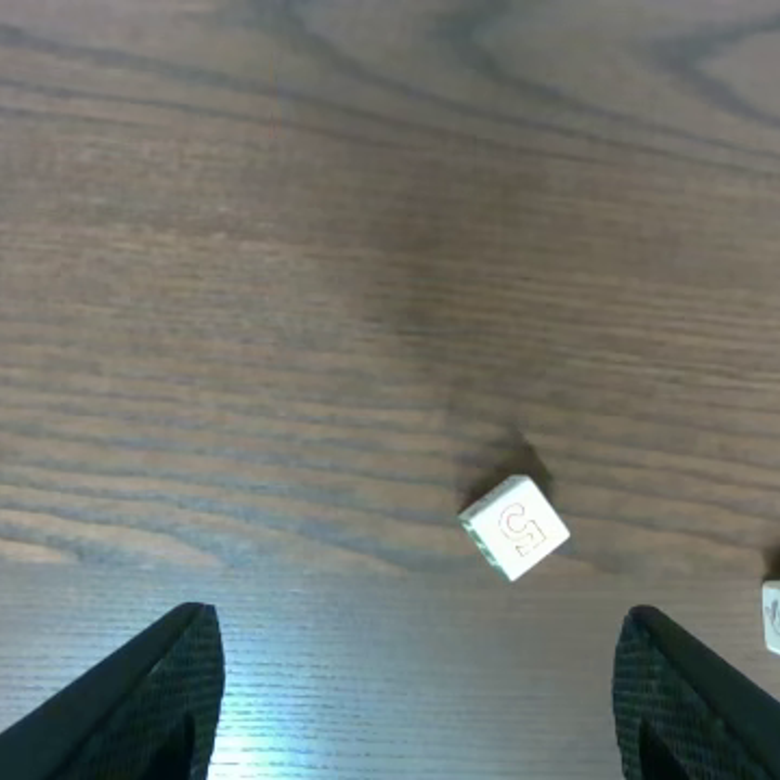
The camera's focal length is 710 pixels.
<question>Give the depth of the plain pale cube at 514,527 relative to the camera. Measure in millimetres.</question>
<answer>279 millimetres</answer>
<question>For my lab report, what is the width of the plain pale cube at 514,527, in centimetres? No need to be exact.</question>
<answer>3 centimetres</answer>
